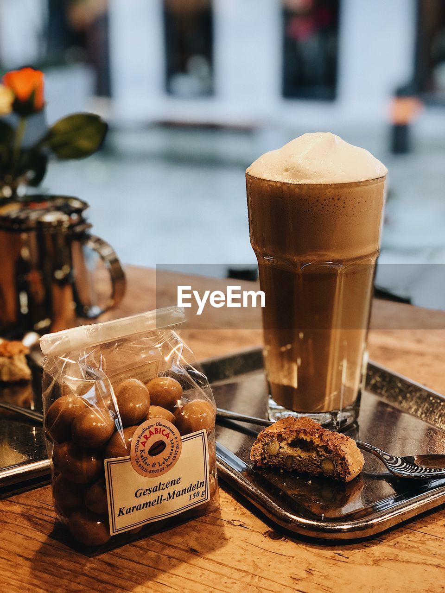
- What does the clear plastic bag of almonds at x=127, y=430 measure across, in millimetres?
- I'd estimate 85 mm.
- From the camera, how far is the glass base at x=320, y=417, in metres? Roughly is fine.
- Its depth is about 0.63 m.
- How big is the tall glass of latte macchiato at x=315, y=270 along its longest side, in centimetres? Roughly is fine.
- I'd put the tall glass of latte macchiato at x=315, y=270 at 17 cm.
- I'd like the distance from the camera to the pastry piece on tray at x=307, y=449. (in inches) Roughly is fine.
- About 22 in.
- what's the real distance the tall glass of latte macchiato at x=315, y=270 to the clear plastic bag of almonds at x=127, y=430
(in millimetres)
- About 160 mm.
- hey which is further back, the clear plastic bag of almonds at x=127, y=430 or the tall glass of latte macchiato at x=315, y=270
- Farther: the tall glass of latte macchiato
